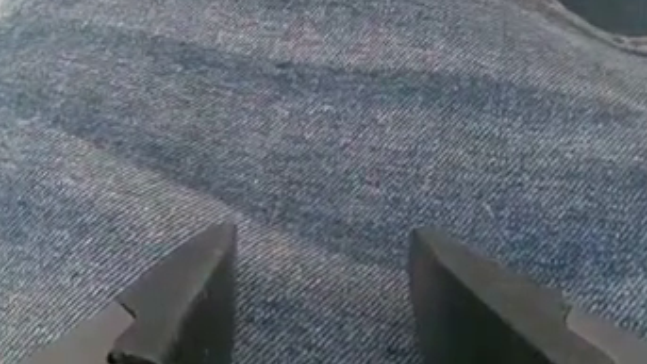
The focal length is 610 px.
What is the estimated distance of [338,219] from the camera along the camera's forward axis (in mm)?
145

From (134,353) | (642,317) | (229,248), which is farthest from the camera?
(642,317)

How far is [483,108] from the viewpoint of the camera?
0.159 meters

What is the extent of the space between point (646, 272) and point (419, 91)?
0.065 m

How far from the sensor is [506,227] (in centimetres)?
14.4

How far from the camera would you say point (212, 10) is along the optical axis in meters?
0.174

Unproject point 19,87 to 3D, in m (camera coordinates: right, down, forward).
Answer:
(-0.083, -0.026, 0.157)

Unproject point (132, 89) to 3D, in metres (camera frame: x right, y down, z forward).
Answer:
(-0.052, -0.025, 0.159)

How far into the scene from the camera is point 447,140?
0.155m

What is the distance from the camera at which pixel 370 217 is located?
145 millimetres

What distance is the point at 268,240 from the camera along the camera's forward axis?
0.141 m

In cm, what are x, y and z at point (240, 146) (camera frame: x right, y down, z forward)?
(-2.2, -0.9, 15.4)

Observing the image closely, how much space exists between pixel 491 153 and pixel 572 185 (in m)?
0.019

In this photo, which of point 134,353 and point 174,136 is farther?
point 174,136

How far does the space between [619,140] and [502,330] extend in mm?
99

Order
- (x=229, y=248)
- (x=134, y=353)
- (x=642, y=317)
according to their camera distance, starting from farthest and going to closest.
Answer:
(x=642, y=317), (x=229, y=248), (x=134, y=353)

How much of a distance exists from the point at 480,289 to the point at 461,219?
0.065 m

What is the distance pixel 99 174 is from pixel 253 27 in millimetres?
61

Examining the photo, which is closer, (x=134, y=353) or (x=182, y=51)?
(x=134, y=353)

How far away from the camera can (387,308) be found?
0.134m

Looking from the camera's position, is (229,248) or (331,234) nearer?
(229,248)

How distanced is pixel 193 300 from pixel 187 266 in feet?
0.038

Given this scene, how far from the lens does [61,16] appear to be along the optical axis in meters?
0.173
